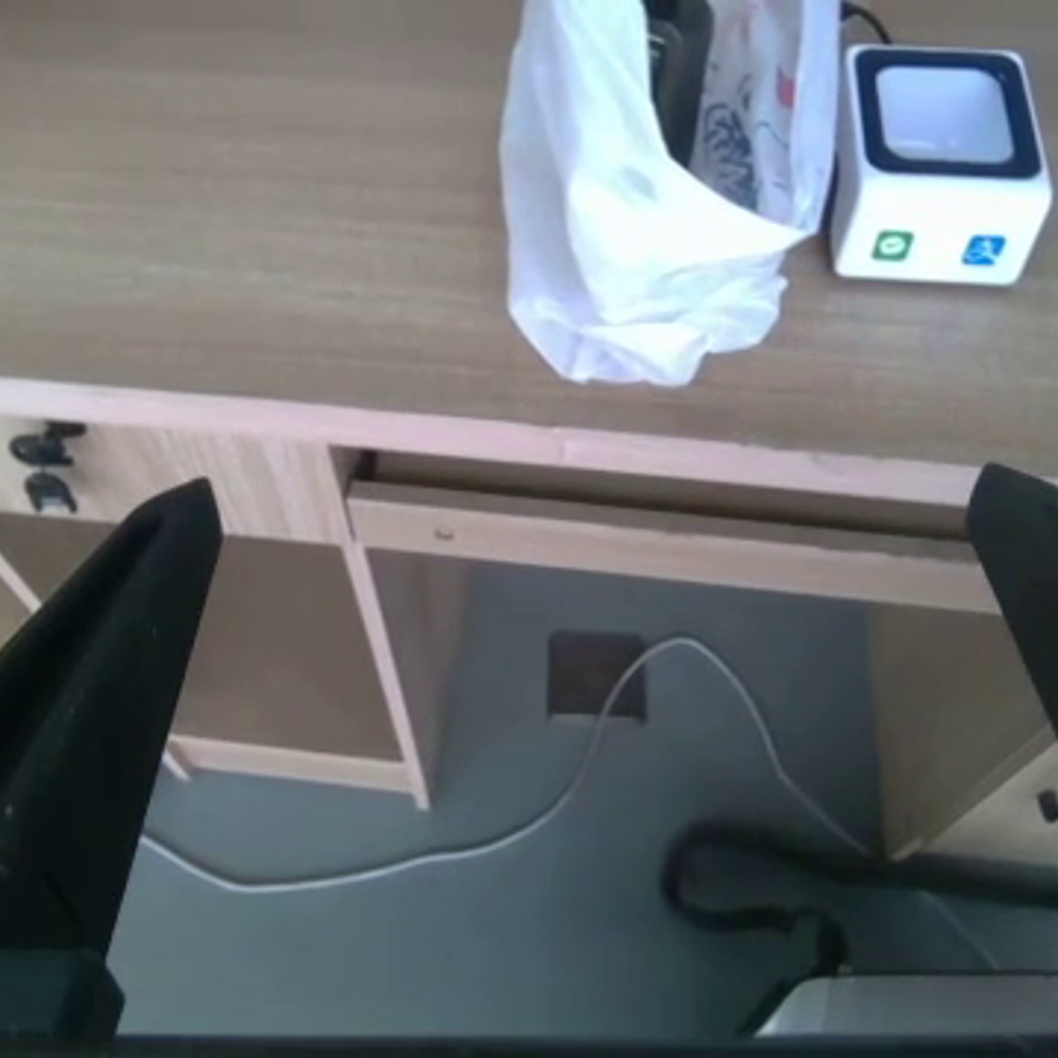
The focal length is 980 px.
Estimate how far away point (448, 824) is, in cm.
105.1
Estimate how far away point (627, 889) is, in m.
1.012
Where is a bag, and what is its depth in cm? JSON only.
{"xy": [648, 245], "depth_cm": 37.7}
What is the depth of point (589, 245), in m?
0.392
